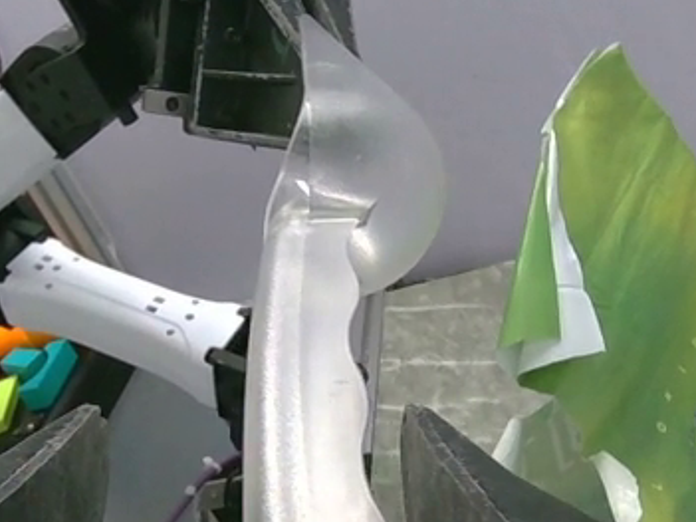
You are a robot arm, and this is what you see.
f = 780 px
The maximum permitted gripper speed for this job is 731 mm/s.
Q: Depth check: which is nearer the camera, pixel (338,507) or pixel (205,203)?
A: Pixel (338,507)
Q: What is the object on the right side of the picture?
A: It is a crumpled green sheet or wrapper with a white underside or edge.
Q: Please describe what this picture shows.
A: A silver metallic scoop with a contoured handle is held upright by a dark gripper, with white robot arm parts on the left, a crumpled green sheet on the right and a grey surface behind.
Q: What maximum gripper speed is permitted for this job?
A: 731 mm/s.
